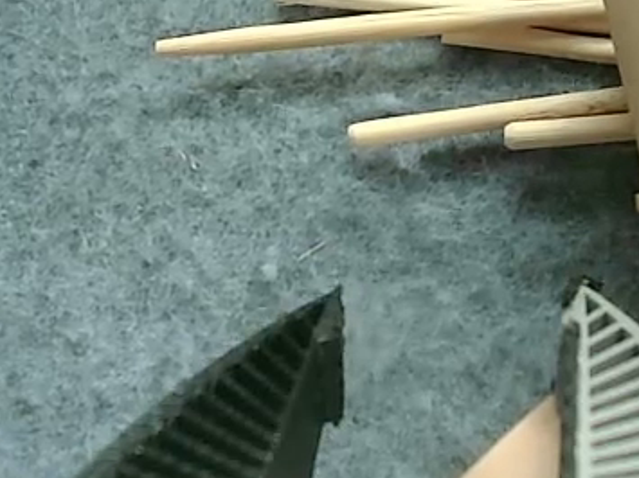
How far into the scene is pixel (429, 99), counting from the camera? approximately 17.3 centimetres
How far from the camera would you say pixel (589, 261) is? approximately 16.0 centimetres
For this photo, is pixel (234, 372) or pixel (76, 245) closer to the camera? pixel (234, 372)
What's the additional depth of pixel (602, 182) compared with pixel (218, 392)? approximately 5.8 centimetres
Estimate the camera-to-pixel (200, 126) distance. approximately 18.4 centimetres
